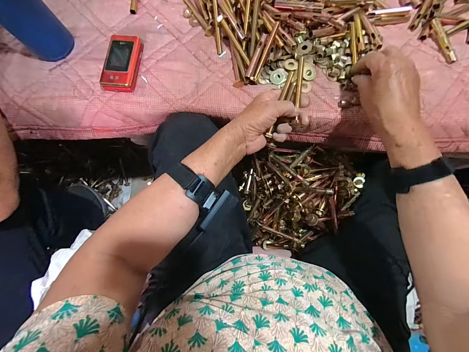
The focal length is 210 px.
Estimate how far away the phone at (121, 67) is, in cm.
37.5
